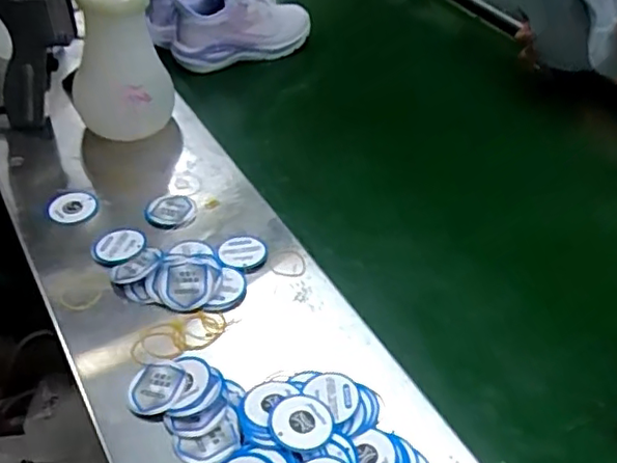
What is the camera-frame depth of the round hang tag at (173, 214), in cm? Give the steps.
Edges: (144, 213), (196, 211)
True span across the line of sight ≈ 5.3 cm
Span in pixels = √((196 - 144)² + (213 - 211)²) = 52 px
Focal length ≈ 630 px
Distance from the camera = focal length · true span / span in pixels = 630 · 5.3 / 52 = 64.2 cm
